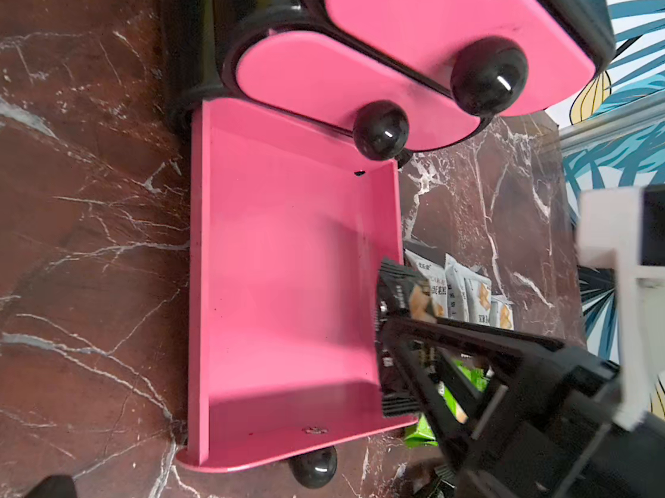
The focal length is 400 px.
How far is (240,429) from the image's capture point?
0.751 ft

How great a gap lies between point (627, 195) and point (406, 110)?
111 millimetres

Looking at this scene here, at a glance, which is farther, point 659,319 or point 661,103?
point 661,103

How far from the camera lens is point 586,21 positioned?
20.5 centimetres

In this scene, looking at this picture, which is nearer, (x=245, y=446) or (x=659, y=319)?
(x=659, y=319)

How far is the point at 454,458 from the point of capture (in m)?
0.198

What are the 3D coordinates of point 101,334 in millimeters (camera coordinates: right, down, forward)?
(-120, 42, 189)

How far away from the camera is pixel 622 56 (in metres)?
0.702

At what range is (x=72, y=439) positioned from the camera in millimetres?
170

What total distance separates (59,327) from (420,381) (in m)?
0.187

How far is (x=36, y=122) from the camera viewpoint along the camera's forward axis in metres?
0.184

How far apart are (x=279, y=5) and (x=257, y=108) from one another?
0.074 metres

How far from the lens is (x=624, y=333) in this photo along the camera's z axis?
0.590 feet

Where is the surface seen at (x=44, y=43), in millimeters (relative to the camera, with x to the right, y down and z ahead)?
(-154, -104, 195)

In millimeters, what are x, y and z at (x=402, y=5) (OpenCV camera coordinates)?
(25, -87, 162)

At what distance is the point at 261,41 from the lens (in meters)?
0.168

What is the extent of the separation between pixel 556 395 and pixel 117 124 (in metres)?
0.251

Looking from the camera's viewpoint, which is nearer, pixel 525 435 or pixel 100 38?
pixel 525 435

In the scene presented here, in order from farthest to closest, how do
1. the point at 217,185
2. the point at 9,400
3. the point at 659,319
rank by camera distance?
the point at 217,185, the point at 659,319, the point at 9,400

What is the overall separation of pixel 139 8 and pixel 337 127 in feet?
0.473

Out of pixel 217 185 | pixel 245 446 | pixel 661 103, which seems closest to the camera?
pixel 245 446

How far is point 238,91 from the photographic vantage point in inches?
7.81

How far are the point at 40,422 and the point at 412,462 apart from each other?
292 millimetres
